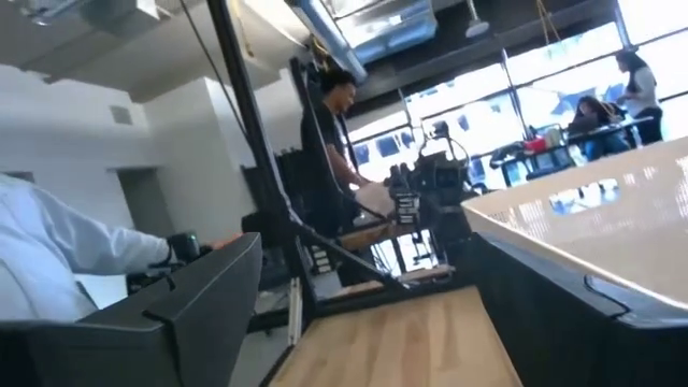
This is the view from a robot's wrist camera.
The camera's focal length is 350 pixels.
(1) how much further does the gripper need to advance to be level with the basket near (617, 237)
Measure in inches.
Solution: 11.0
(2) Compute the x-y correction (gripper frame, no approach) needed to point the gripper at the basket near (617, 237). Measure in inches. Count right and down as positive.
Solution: [12.7, 5.5]
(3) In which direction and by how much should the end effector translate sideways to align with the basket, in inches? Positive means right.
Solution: 12.7
